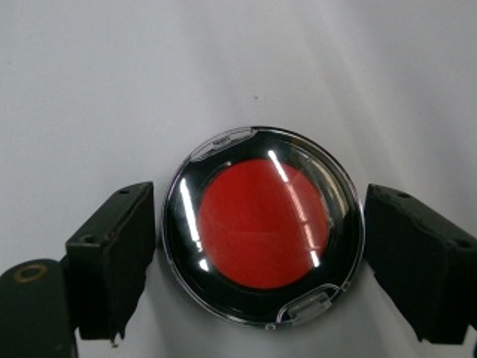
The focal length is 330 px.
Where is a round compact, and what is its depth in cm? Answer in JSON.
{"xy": [263, 224], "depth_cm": 9.9}
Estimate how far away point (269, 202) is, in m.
0.101
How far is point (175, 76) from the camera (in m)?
0.127
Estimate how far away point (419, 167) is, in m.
0.116
